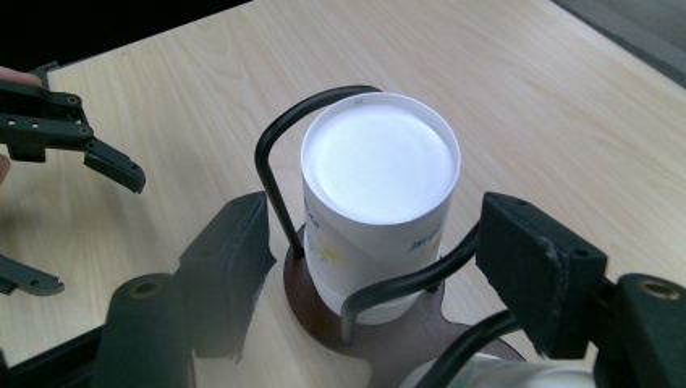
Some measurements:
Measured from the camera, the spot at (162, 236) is 0.265 m away.
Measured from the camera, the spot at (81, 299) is 0.243 m away.
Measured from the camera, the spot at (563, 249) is 0.068 m away.
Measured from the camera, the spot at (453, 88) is 0.328 m away.
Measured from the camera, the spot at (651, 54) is 1.253 m away.
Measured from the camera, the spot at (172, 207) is 0.277 m away.
